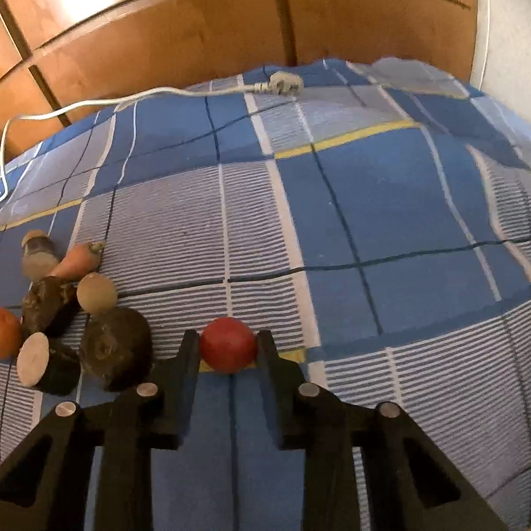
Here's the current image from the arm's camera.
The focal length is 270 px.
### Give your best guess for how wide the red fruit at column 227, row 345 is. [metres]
0.025 metres

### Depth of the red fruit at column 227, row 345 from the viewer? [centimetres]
10.8 centimetres

